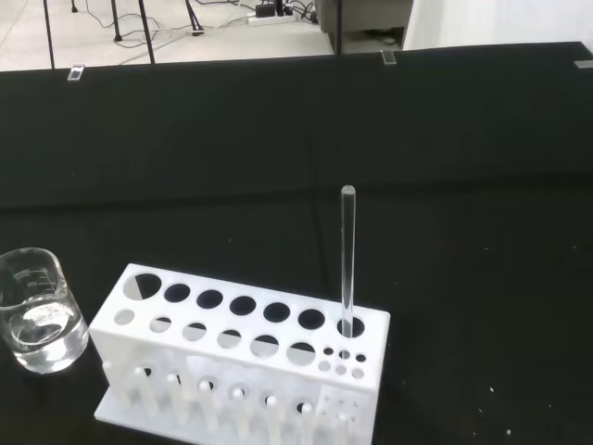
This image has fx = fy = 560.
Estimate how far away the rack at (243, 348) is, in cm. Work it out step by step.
Physical size ~ 22.9 cm
Edges: (91, 339), (378, 394)
Size in the image = sqrt((378 - 91)**2 + (394 - 339)**2) = 292 px
Depth = focal length * physical size / size in the image = 560 * 22.9 / 292 = 43.9 cm
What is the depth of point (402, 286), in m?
0.582
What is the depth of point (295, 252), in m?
0.618
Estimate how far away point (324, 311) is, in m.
0.450
